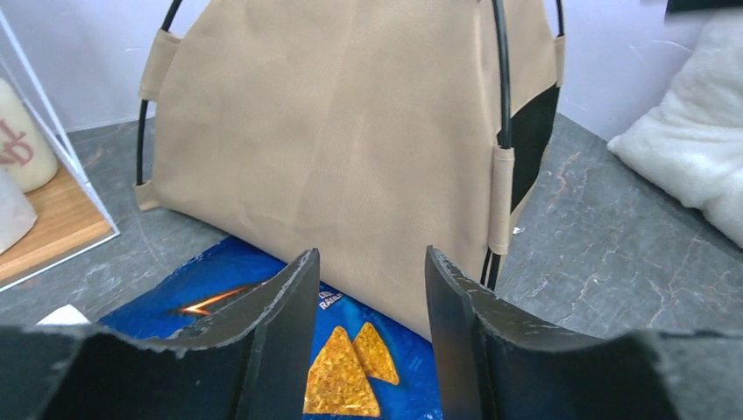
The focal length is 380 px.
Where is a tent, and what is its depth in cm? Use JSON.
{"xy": [334, 148], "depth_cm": 32.6}
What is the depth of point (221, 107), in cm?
35.2
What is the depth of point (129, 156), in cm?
51.6
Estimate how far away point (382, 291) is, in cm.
33.4
